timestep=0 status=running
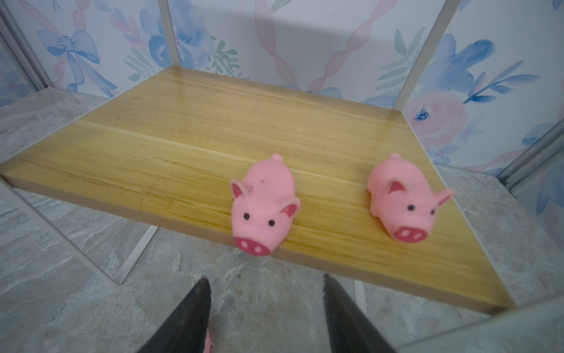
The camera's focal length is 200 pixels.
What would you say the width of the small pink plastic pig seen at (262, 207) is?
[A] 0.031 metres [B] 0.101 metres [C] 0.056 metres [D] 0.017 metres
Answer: [A]
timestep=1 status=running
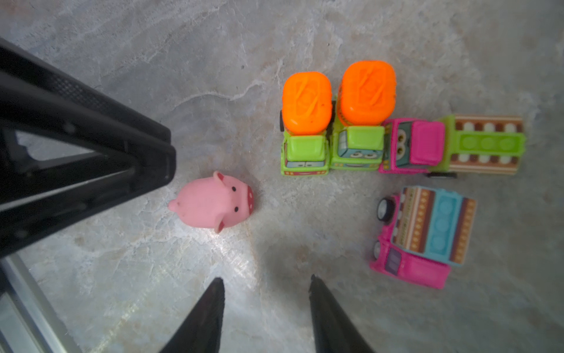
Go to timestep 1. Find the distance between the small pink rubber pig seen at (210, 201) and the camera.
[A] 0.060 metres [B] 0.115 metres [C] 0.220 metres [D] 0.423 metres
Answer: [B]
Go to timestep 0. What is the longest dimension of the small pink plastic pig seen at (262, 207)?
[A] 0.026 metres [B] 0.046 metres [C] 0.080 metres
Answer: [B]
